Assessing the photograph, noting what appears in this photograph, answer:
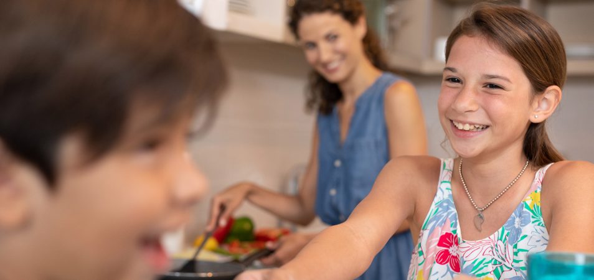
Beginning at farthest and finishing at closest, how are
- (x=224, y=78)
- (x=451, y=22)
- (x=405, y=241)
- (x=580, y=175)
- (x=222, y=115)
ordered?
(x=451, y=22), (x=222, y=115), (x=405, y=241), (x=580, y=175), (x=224, y=78)

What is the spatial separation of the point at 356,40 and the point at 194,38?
64.9 inches

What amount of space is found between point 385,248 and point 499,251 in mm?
730

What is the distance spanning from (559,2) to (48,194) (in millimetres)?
3057

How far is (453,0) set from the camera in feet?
10.7

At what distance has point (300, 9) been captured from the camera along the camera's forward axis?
79.8 inches

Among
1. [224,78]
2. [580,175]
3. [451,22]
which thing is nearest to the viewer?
[224,78]

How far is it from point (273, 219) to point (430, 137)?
35.9 inches

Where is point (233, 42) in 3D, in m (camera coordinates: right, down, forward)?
(-0.24, -0.37, 2.55)

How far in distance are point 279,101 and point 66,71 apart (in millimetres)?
2582

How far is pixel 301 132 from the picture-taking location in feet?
10.1

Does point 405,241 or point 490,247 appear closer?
point 490,247

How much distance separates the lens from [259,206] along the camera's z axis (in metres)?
2.12

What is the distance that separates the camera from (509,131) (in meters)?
1.24

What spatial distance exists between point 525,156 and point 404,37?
1.81 m

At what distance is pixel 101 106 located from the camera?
15.1 inches

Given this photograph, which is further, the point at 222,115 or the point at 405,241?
the point at 222,115

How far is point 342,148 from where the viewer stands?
205 centimetres

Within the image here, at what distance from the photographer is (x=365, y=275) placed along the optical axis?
1.94 m

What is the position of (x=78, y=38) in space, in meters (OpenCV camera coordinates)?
(-0.12, -0.06, 0.38)

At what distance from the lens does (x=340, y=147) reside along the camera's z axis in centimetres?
207

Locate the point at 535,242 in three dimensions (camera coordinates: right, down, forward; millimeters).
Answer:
(414, 179, 1180)

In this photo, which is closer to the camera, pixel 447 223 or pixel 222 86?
pixel 222 86
